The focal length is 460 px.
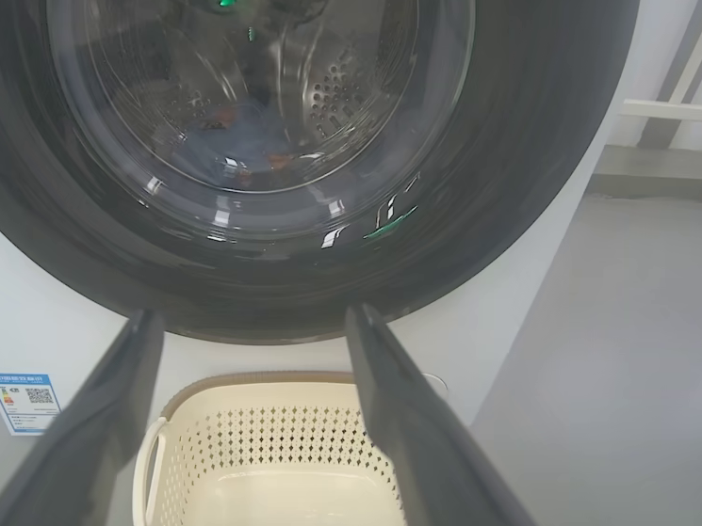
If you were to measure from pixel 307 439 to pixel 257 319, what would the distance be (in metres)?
0.224

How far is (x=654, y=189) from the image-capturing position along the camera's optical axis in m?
1.469

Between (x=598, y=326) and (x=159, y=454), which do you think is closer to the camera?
(x=159, y=454)

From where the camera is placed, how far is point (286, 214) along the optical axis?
406mm

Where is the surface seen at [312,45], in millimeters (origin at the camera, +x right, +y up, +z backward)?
(-27, 161, -342)

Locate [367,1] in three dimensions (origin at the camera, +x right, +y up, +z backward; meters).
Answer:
(0.012, 0.183, -0.329)

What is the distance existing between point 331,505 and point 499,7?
51.6cm

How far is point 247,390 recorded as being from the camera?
0.498 meters

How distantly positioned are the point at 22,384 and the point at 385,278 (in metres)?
0.410

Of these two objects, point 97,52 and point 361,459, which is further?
point 361,459

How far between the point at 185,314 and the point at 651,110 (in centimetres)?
160.6

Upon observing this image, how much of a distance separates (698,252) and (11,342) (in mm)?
1438

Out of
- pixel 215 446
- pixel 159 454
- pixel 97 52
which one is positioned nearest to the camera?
pixel 97 52

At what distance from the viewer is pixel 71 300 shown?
1.323 feet

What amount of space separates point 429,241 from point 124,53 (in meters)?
0.281

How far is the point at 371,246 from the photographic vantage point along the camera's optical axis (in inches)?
15.77

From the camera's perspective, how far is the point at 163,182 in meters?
0.376

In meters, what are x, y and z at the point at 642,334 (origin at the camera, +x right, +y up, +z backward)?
(0.526, -0.132, -0.922)

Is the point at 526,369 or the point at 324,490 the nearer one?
the point at 324,490

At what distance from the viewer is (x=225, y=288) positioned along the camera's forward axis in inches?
15.18

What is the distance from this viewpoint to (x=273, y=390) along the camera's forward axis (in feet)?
1.666

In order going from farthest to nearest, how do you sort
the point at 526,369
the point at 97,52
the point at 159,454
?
the point at 526,369
the point at 159,454
the point at 97,52

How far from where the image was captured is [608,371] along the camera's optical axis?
2.696ft
